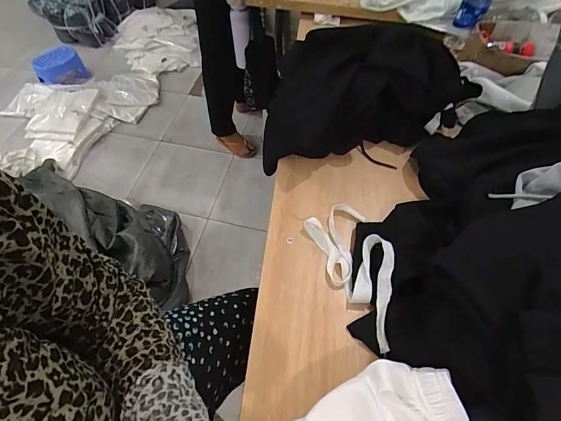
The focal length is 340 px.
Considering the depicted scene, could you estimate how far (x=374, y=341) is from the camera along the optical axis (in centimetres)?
47.5

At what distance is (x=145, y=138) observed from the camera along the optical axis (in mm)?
1626

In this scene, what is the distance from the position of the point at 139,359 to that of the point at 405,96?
61.2cm

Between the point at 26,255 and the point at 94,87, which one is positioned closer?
the point at 26,255

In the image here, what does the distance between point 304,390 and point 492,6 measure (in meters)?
0.956

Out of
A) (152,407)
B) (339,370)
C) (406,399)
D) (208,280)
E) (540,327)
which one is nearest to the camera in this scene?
(152,407)

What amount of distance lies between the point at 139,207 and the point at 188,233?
0.742 feet

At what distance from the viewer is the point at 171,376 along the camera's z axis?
0.914 ft

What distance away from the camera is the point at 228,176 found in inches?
59.62

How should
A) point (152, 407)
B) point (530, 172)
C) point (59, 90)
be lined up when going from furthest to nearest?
point (59, 90), point (530, 172), point (152, 407)

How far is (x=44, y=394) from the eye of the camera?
193 millimetres

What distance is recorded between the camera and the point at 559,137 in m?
0.572

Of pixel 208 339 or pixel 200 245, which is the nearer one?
pixel 208 339

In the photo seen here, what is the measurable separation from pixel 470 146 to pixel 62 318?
62.6cm

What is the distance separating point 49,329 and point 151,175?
137.2 cm

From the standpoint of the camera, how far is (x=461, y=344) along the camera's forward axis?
0.388 metres

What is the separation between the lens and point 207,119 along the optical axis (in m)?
1.679

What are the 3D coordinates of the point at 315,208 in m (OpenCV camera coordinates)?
(0.058, -0.002, 0.600)

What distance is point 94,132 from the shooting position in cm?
157.2

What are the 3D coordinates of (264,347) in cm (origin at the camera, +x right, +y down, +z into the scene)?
(-2.3, 19.3, 47.8)

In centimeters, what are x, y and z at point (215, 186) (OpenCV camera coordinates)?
(-29.4, -10.7, 151.0)

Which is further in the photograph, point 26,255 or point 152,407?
point 152,407

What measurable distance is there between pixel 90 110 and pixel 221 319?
1463 millimetres
